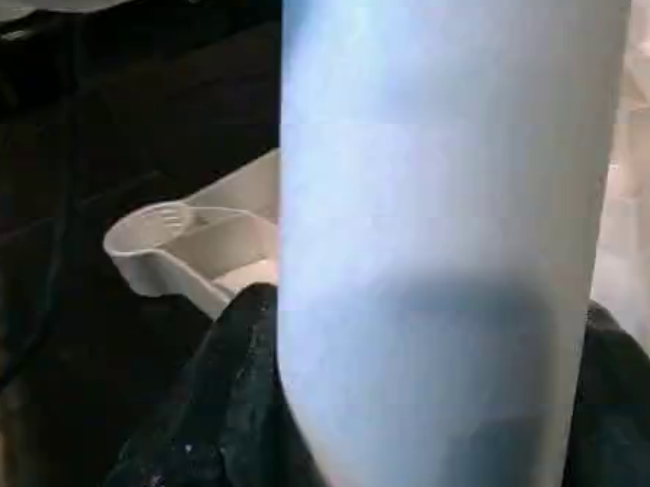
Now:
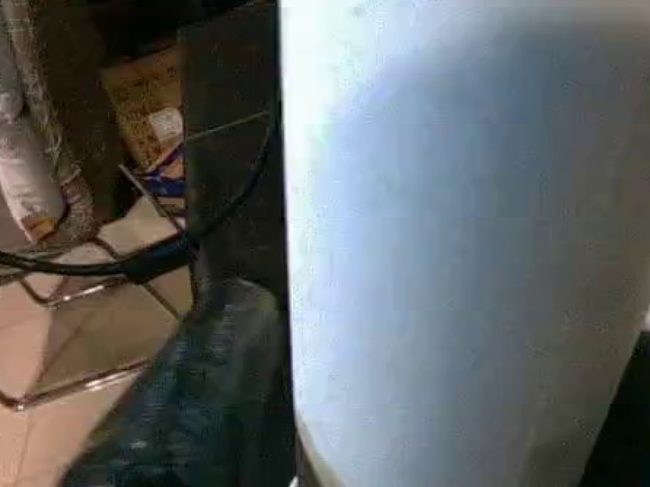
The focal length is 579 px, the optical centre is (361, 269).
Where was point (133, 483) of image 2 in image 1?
on the gripper
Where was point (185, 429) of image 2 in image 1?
on the gripper
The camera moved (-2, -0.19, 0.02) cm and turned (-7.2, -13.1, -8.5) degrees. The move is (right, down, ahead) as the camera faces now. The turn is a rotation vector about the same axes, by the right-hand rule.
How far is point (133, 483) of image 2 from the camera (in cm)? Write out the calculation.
Same point in image 1: it moves with the camera, so can't triangulate
Depth by eye: about 5.5 cm
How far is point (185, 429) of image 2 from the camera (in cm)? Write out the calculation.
Same point in image 1: it moves with the camera, so can't triangulate
Depth by eye: about 6.0 cm
